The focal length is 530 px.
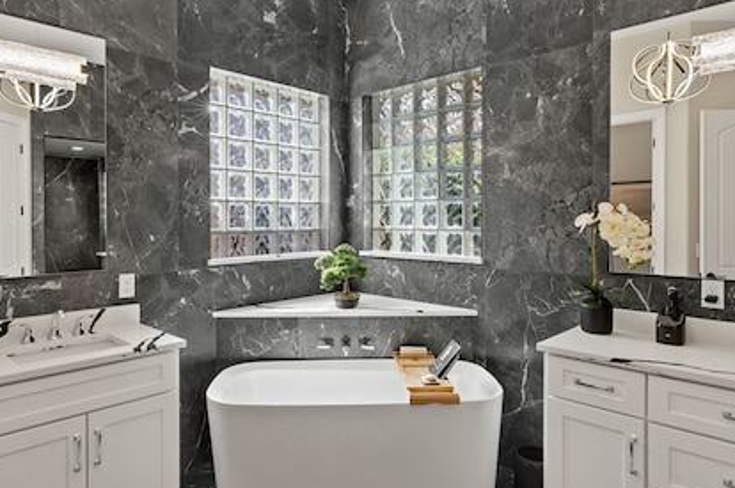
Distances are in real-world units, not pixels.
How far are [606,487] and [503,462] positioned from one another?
0.95 metres

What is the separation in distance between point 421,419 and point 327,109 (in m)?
2.34

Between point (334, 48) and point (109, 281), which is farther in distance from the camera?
point (334, 48)

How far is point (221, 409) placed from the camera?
2.42m

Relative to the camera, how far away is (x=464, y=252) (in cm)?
344

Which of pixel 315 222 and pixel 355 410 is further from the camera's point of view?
pixel 315 222

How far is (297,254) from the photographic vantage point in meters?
3.72

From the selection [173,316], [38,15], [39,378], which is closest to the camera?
[39,378]

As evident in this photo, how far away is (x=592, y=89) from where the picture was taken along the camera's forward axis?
2.69 metres

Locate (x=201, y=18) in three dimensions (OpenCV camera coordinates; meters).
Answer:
(-0.97, -1.32, 3.00)

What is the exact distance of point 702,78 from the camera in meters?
2.37

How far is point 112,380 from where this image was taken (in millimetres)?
2170

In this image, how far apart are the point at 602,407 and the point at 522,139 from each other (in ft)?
4.81

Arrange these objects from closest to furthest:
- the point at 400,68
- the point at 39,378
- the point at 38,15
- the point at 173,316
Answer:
the point at 39,378
the point at 38,15
the point at 173,316
the point at 400,68

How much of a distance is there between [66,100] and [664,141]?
111 inches

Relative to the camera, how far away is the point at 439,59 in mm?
3333

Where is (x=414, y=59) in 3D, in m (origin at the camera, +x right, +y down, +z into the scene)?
(0.31, -1.23, 3.46)

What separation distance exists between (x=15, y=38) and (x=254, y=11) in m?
1.43

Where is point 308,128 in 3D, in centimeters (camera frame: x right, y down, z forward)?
(-45, -86, 386)

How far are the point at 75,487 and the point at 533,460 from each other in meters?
2.11

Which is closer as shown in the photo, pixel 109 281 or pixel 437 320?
pixel 109 281

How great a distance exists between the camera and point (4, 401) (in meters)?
1.87

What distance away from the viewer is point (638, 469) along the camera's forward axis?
2.08 m
